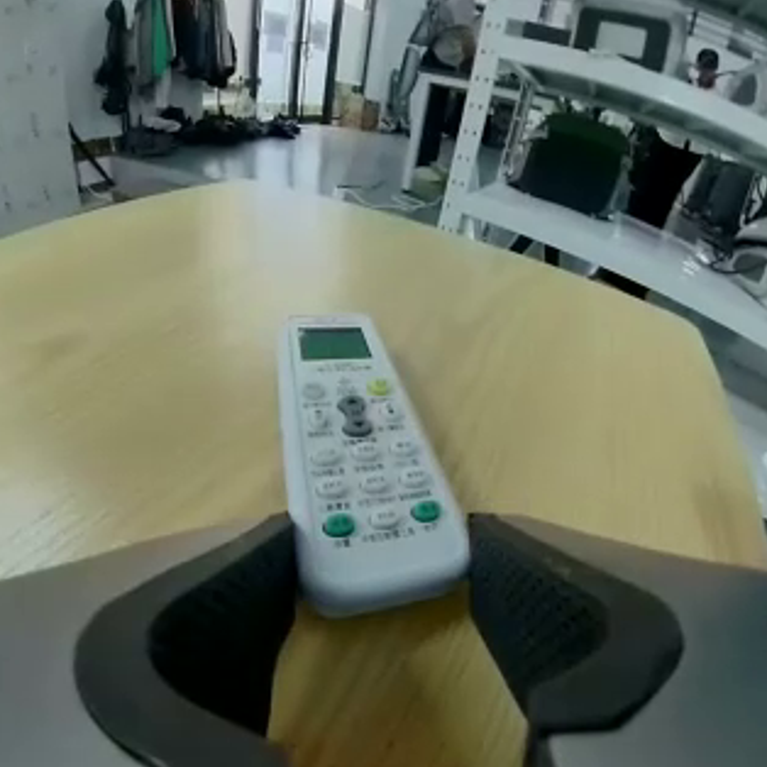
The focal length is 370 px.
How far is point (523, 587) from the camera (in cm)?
6.9
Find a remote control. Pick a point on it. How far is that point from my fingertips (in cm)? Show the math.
Where the fingertips would meet: at (400, 510), depth ≈ 11.0 cm
Remote control: at (360, 443), depth ≈ 10.7 cm
Ahead = object depth - fingertip depth = 10.7 - 11.0 = -0.3 cm
Right of the fingertips ≈ -1.2 cm
Down from the fingertips ≈ -2.3 cm
Distance = √(ahead² + right² + down²) = √((-0.3)² + (-1.2)² + (-2.3)²) = 2.6 cm
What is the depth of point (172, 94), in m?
2.688
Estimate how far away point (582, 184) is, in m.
0.882
